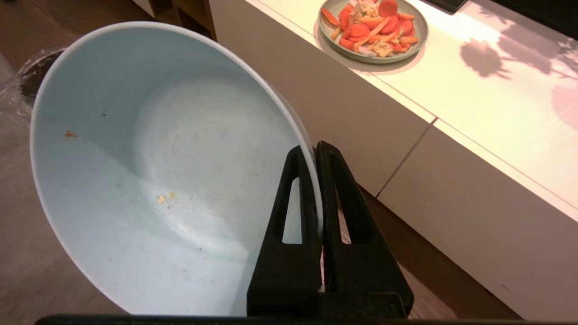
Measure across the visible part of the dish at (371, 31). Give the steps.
True size ≈ 18.9 cm
Endpoints: (322, 31), (427, 31)
Size in the image = 427 − 322 = 105 px
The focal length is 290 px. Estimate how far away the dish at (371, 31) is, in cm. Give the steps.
Distance = focal length × true size ÷ size in the image = 290 × 18.9 ÷ 105 = 52.2 cm
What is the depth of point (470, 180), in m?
0.461
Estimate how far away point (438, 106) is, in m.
0.465
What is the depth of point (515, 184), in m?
0.409
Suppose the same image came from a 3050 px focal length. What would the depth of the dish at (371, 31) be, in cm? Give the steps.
Distance = focal length × true size ÷ size in the image = 3050 × 18.9 ÷ 105 = 549.0 cm
